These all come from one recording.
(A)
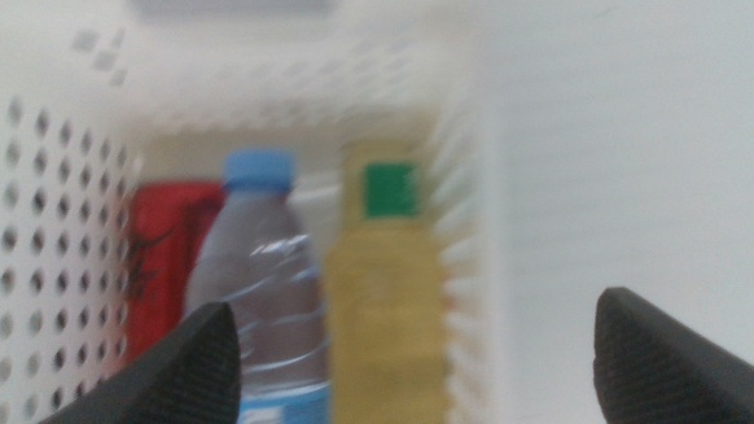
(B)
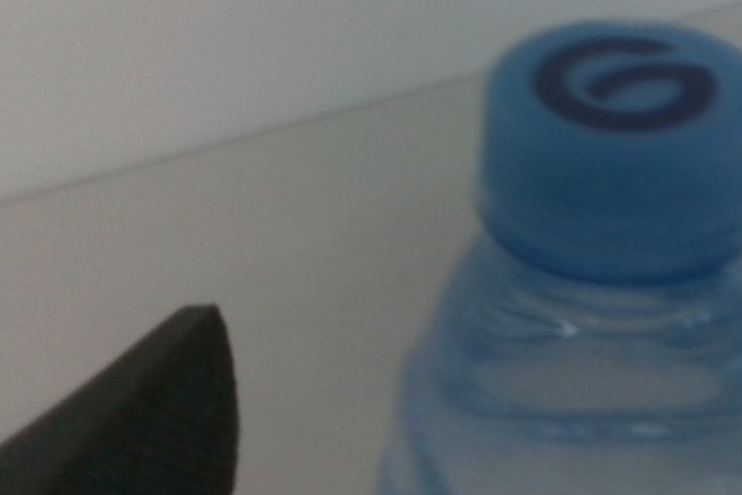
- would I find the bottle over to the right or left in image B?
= right
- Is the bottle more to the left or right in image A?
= left
